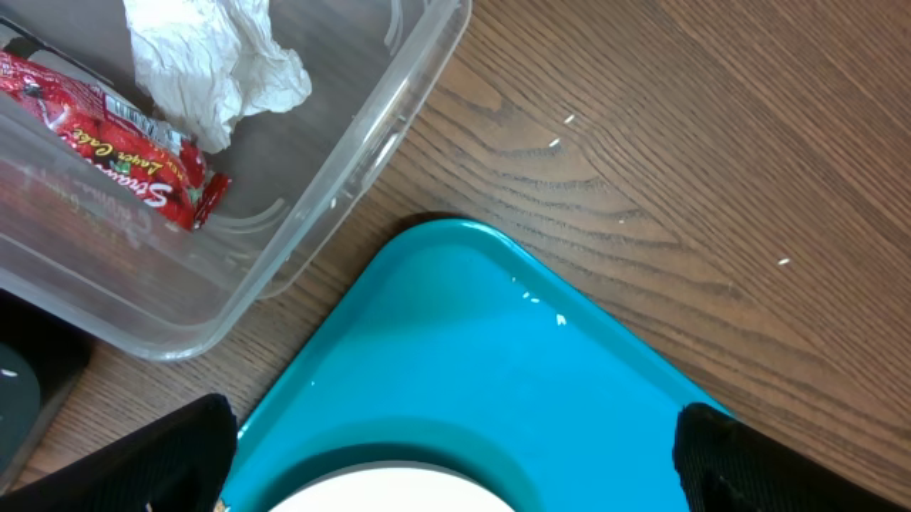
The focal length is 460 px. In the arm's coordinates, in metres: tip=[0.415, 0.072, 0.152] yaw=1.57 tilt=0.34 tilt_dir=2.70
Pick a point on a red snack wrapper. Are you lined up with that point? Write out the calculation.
Red snack wrapper: pixel (131, 144)
Going straight down, the gripper lands at: (410, 278)
Error right in the picture ≈ -0.117 m
Error up in the picture ≈ 0.064 m
Picture right, in the arm's axes = (cos(yaw), sin(yaw)) = (cos(1.57), sin(1.57)) = (0.001, 1.000)
Picture up, in the arm's axes = (-sin(yaw), cos(yaw)) = (-1.000, 0.001)
Move = error right × picture right + error up × picture up = -0.117 × (0.001, 1.000) + 0.064 × (-1.000, 0.001) = (-0.064, -0.117) m
Target = tip + move = (0.415, 0.072) + (-0.064, -0.117) = (0.351, -0.045) m
Length of the move = √((-0.064)² + (-0.117)²) = 0.133 m
Lined up (within 0.02 m)? 0.133 ≥ 0.02, so no
